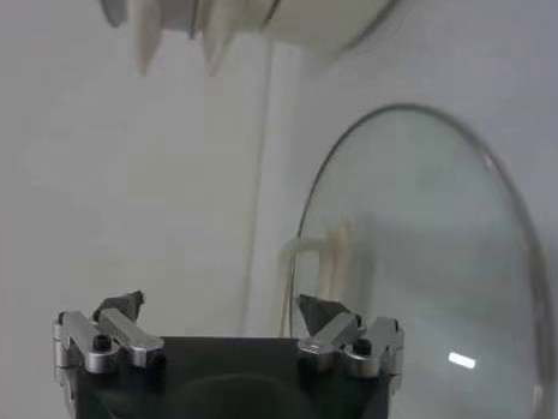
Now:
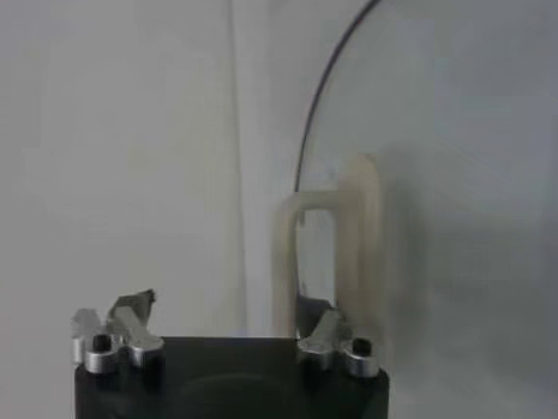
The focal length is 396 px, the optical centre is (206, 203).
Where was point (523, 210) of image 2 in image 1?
[423, 269]
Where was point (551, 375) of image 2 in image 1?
[422, 362]
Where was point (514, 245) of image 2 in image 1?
[417, 287]
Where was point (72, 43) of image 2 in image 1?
[136, 69]
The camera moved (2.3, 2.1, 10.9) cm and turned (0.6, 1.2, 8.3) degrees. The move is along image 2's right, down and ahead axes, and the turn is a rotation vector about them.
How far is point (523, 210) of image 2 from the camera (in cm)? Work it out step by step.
Match in image 1: (423, 269)
Lens distortion: small
Corrected for the turn = (423, 269) rotated by (-0.6, -1.2, -8.3) degrees = (420, 241)
Shift in x = 420 - 523 = -103 px
Pixels from centre = 420 - 206 = 214 px
Depth = (focal length · move right - pixels from centre · move ahead) / shift = (396 · 2.3 - 214 · 10.9) / (-103) = (910.8 - 2332.6) / (-103) = -1421.8 / (-103) = 13.8 cm
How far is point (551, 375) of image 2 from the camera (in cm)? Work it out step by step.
Match in image 1: (422, 362)
Lens distortion: small
Corrected for the turn = (422, 362) rotated by (-0.6, -1.2, -8.3) degrees = (433, 333)
Shift in x = 433 - 551 = -118 px
Pixels from centre = 433 - 206 = 227 px
Depth = (focal length · move right - pixels from centre · move ahead) / shift = (396 · 2.3 - 227 · 10.9) / (-118) = (910.8 - 2474.3) / (-118) = -1563.5 / (-118) = 13.2 cm
